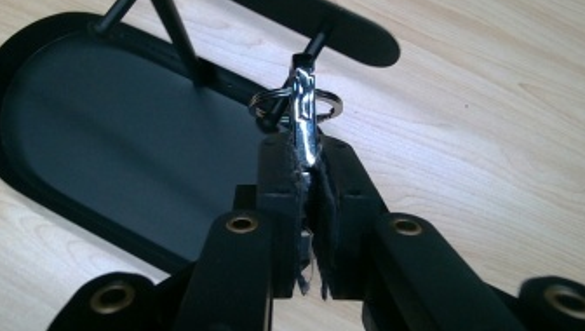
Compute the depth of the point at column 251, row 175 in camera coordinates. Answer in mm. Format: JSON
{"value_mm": 305}
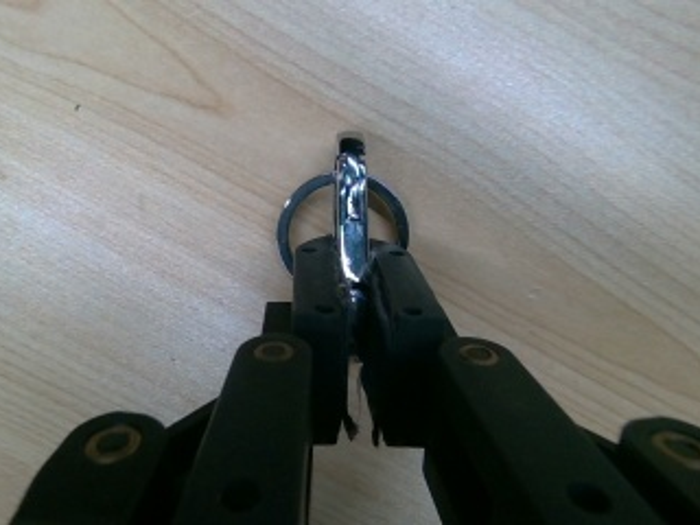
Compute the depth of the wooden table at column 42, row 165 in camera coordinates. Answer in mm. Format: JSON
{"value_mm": 107}
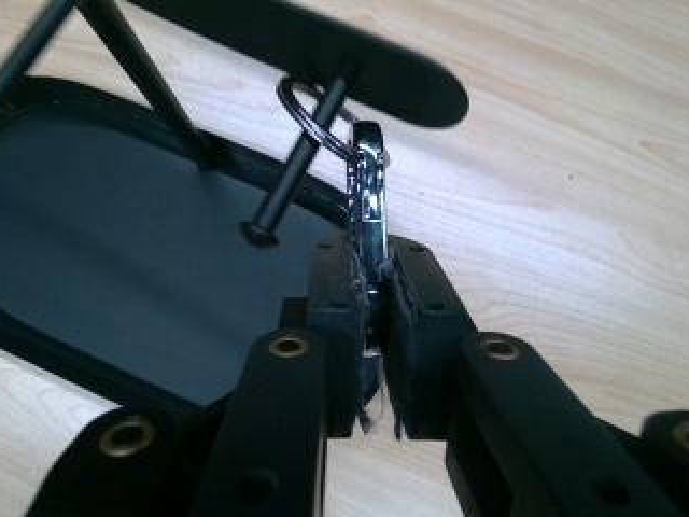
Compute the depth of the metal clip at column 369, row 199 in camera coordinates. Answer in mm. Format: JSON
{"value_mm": 94}
